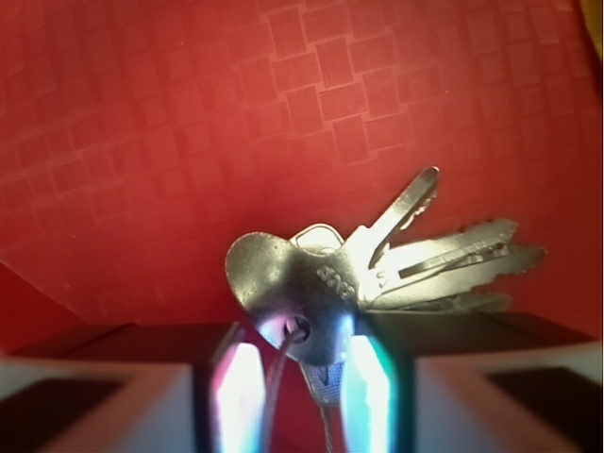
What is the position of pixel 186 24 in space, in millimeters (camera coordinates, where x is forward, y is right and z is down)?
(76, -25, -52)

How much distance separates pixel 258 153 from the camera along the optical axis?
0.269ft

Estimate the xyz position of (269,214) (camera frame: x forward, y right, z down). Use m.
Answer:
(0.085, -0.005, -0.004)

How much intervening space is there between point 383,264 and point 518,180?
0.141 feet

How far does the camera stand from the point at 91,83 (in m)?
0.076

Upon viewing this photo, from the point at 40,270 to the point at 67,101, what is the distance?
4.8cm

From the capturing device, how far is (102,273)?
0.087m

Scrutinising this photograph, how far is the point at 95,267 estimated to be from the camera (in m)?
0.086

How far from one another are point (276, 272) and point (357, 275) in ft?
0.069

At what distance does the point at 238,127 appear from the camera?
80 millimetres

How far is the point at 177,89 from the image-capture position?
7.8 cm

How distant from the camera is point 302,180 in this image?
0.273 feet

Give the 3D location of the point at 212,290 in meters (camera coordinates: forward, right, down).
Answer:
(0.088, -0.021, 0.017)

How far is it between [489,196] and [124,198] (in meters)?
0.098

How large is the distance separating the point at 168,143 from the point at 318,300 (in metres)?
0.057

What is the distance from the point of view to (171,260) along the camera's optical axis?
0.284 feet

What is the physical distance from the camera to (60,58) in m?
0.075

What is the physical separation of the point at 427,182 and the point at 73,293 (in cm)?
10.4
